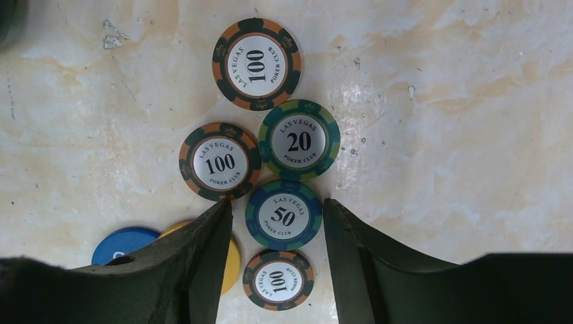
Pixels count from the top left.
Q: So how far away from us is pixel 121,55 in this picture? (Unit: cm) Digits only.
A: 13.0
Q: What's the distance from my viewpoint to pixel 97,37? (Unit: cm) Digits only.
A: 12.7
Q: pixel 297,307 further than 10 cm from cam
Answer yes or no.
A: yes
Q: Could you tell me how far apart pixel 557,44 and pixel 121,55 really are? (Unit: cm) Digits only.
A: 20.1
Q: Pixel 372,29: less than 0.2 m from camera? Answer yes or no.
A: yes
